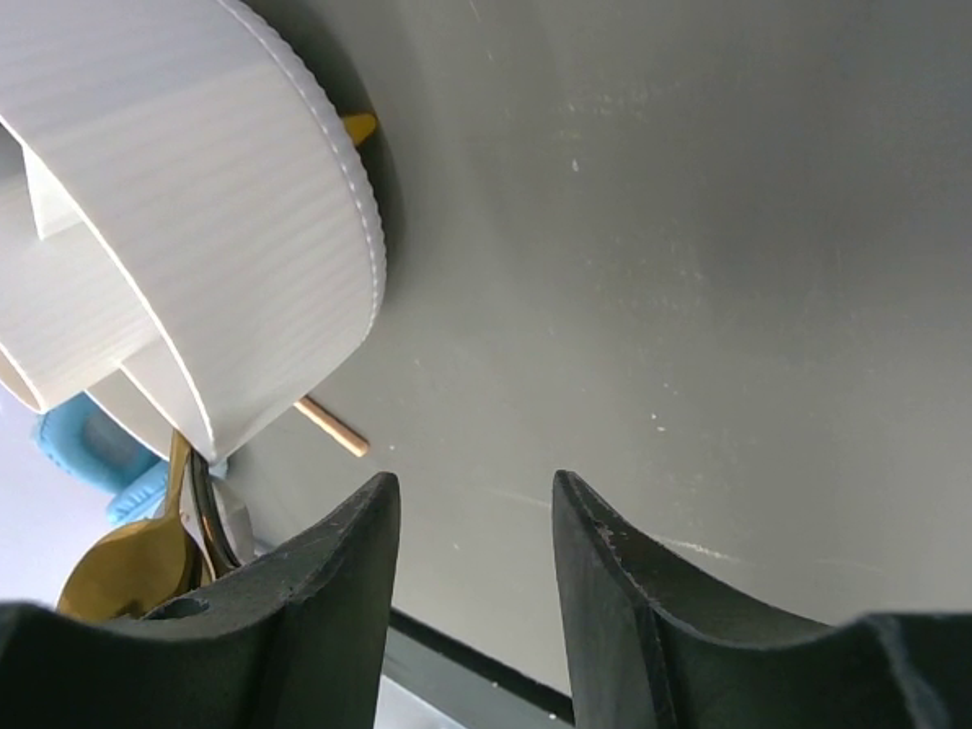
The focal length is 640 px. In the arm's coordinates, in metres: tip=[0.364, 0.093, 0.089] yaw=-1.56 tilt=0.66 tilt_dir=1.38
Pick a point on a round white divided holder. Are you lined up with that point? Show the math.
Round white divided holder: pixel (176, 253)
Where the gripper would land if it went straight down: (626, 330)
Gap right in the image ≈ -0.083 m
Gap up in the image ≈ 0.036 m
Image right, in the arm's axes = (cos(yaw), sin(yaw)) = (cos(-1.56), sin(-1.56)) = (0.011, -1.000)
Image up, in the arm's axes = (-sin(yaw), cos(yaw)) = (1.000, 0.011)
Move = gap right * image right + gap up * image up = -0.083 * (0.011, -1.000) + 0.036 * (1.000, 0.011) = (0.035, 0.083) m
New position = tip + move = (0.364, 0.093) + (0.035, 0.083) = (0.399, 0.176) m
Length of the move = sqrt(0.035^2 + 0.083^2) = 0.090 m
Lined up (within 0.02 m)? 0.090 >= 0.02, so no
